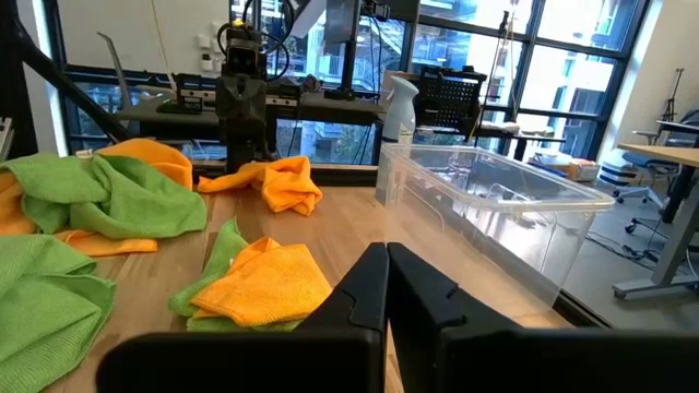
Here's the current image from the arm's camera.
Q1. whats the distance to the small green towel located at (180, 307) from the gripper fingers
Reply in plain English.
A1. Distance from the claw tips to the small green towel located at (180, 307) is estimated at 295mm.

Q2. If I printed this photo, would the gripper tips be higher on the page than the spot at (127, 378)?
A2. Yes.

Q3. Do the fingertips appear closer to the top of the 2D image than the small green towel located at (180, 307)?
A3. Yes.

